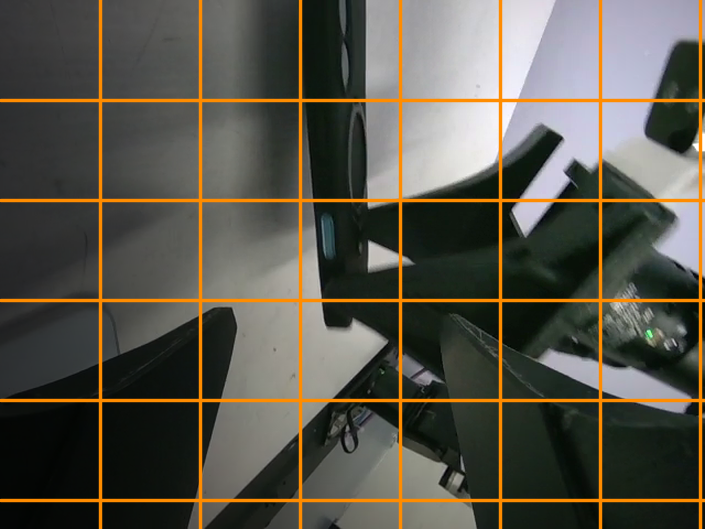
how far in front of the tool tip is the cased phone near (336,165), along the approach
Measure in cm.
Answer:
About 5.6 cm
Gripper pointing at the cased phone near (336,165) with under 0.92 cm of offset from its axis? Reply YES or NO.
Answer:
NO
